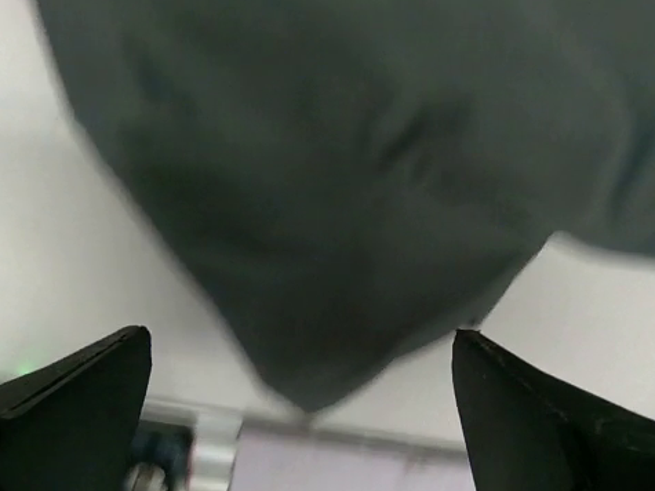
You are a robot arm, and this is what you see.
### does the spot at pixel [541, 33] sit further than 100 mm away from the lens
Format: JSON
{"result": true}

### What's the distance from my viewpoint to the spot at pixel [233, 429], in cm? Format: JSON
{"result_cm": 27.5}

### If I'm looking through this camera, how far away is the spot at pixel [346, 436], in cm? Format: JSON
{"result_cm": 27.4}

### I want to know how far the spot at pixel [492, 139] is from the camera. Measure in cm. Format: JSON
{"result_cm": 19.3}

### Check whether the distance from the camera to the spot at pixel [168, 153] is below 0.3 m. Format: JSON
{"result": true}

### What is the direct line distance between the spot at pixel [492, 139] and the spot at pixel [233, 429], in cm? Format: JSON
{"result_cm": 18.9}

